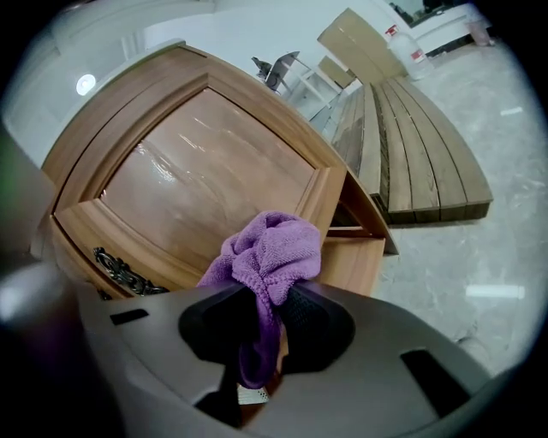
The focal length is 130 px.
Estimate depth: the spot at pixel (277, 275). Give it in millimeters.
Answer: It's roughly 85 millimeters from the lens.
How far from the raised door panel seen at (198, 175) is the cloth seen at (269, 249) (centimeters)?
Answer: About 9.1 centimeters, straight-line.
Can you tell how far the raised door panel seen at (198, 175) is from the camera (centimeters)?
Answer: Estimated at 10.7 centimeters.
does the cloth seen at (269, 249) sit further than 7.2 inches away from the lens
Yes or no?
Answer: No.
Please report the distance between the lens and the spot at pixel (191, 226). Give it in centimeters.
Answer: The spot at pixel (191, 226) sits about 10.4 centimeters away.
